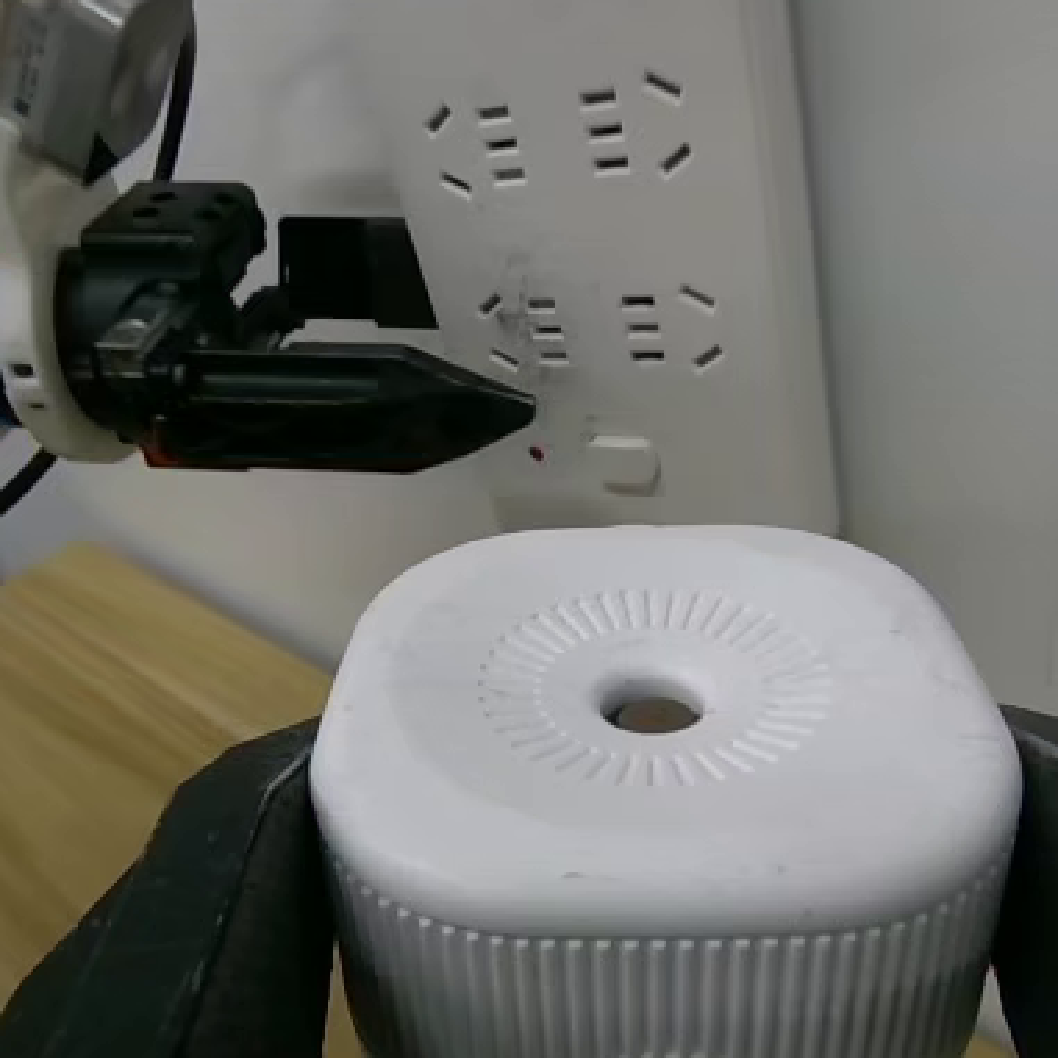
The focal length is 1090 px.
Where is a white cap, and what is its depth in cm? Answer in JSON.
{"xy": [662, 970], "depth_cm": 7.0}
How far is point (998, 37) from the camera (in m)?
0.195
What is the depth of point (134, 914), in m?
0.067
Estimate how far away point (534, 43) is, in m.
0.215
